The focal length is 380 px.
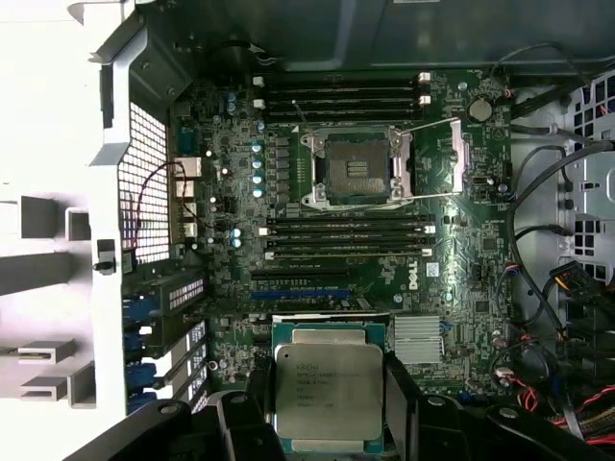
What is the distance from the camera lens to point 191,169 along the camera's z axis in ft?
1.064

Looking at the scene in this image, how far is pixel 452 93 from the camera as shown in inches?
13.77

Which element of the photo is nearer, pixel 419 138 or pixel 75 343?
pixel 419 138

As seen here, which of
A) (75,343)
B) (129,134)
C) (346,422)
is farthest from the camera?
(75,343)

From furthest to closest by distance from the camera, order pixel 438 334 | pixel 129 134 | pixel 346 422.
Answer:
1. pixel 438 334
2. pixel 129 134
3. pixel 346 422

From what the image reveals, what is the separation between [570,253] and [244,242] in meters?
0.305

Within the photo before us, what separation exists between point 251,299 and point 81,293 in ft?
0.563

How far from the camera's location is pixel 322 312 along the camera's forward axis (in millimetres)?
287

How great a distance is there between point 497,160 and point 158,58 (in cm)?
29.7

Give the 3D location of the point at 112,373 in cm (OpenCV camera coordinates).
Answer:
(-10.6, 7.4, 20.7)

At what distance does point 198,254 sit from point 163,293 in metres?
0.102

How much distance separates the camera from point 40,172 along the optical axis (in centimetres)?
37.7

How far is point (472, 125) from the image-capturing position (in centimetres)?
35.0

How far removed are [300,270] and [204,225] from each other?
0.097 m

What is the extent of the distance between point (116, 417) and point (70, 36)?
1.196 feet

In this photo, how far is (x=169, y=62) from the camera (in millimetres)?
255

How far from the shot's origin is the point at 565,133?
35.3 cm

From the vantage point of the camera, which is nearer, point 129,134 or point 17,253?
point 129,134

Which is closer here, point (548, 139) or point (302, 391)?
point (302, 391)

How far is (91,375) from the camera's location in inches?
14.12

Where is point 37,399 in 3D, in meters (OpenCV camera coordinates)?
(-0.251, 0.152, 0.354)

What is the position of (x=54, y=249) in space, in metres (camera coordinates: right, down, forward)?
(-0.248, 0.011, 0.372)

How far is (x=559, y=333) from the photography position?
33.5 centimetres
